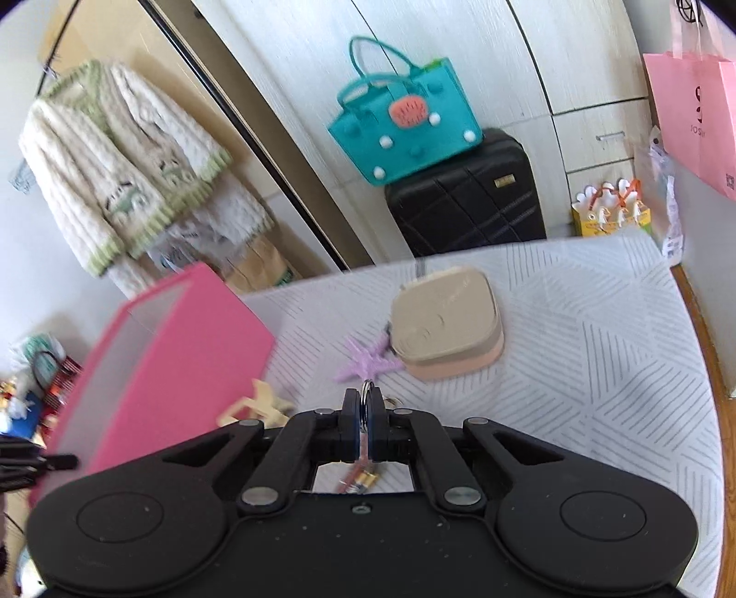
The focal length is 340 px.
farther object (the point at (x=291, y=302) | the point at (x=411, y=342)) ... the point at (x=291, y=302)
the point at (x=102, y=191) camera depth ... 68.5 centimetres
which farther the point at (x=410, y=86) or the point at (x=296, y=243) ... the point at (x=296, y=243)
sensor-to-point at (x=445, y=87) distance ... 57.0 centimetres
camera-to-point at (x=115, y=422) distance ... 17.7 centimetres
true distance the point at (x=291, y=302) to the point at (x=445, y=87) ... 56.2 centimetres
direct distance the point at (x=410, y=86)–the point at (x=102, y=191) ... 82.1 centimetres
